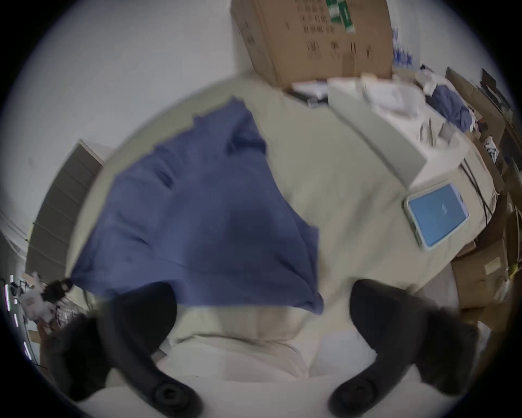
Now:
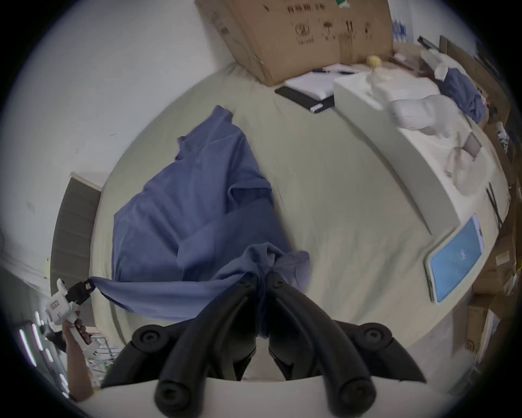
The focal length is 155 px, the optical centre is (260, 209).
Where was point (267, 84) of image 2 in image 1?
[277, 86]
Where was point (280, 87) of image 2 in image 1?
[286, 87]
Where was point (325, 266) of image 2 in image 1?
[305, 195]
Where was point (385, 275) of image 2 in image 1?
[363, 209]
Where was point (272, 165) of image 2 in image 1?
[270, 131]
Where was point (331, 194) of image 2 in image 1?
[313, 149]
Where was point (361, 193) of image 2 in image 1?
[339, 151]
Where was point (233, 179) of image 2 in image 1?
[237, 136]
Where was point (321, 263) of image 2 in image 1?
[301, 193]
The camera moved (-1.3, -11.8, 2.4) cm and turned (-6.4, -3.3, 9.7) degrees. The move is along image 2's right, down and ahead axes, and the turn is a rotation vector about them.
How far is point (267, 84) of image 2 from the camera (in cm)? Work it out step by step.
In image 1: (277, 86)
Lens distortion: too large to triangulate
Depth by eye ≈ 34.3 cm
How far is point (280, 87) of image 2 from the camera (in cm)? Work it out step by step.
In image 1: (286, 87)
Lens distortion: too large to triangulate
Depth by eye ≈ 32.2 cm
